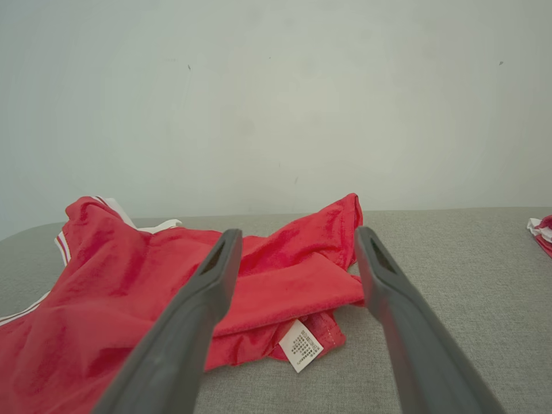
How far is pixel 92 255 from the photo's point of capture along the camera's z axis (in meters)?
0.351

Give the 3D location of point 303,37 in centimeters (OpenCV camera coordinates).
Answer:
(5.1, -30.7, 52.8)

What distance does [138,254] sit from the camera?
362 mm

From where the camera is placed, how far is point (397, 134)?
55.1 cm

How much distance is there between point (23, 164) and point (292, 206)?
0.689 m

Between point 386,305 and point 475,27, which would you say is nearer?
point 386,305

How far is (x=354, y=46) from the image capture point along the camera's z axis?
0.514 meters

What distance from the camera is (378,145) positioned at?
1.860 feet

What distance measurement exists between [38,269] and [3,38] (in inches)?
23.08

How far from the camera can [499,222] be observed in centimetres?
35.6

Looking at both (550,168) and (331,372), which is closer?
(331,372)

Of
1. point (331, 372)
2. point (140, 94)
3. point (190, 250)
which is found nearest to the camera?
point (331, 372)

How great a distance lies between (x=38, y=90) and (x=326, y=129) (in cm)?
64.1

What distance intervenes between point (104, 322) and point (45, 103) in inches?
26.86

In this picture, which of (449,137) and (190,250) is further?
(449,137)

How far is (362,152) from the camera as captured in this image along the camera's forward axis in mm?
579

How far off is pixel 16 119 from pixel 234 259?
0.883m

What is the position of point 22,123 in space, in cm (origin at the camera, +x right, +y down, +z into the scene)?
(-59.4, -19.4, 72.0)

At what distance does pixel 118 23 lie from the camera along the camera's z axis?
1.939 ft

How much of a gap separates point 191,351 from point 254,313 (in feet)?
0.527

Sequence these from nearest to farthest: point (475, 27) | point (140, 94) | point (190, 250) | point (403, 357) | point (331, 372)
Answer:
point (403, 357) → point (331, 372) → point (190, 250) → point (475, 27) → point (140, 94)

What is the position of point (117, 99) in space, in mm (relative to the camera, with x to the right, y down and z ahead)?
(-337, -229, 652)

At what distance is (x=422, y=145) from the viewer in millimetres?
547
